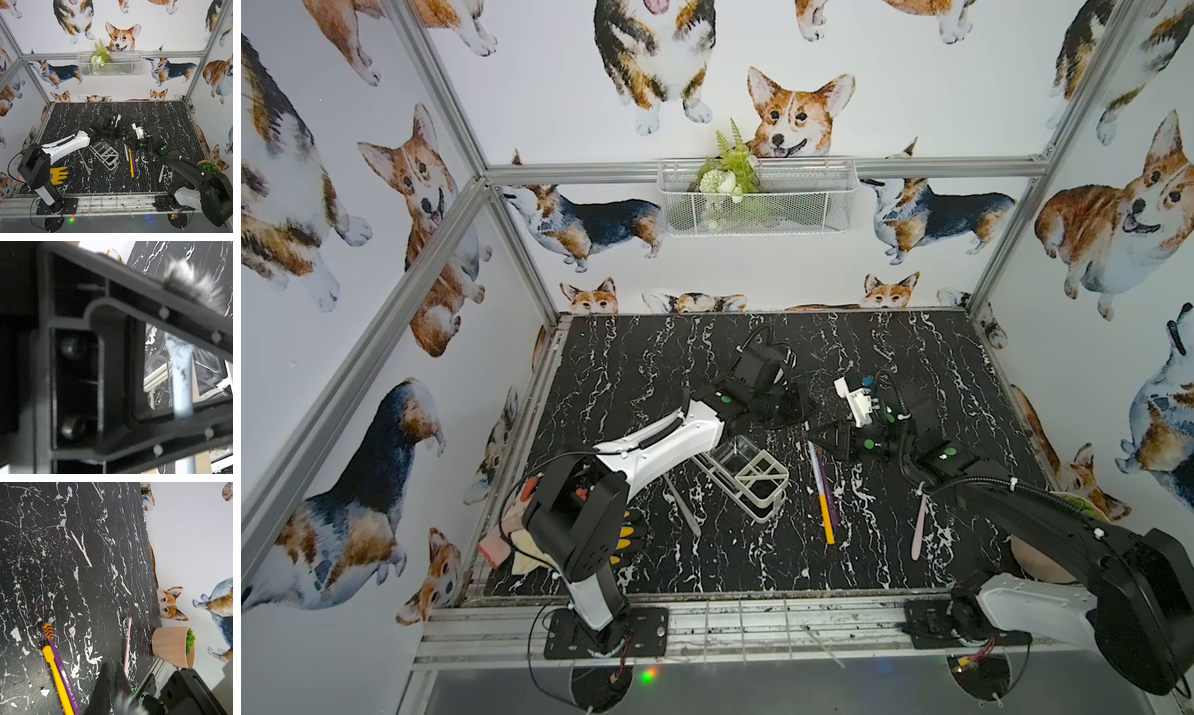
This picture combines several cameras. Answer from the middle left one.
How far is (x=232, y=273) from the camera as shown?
0.345 m

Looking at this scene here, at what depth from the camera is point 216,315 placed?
0.219 ft

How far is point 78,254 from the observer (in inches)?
2.87

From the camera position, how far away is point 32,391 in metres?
0.082
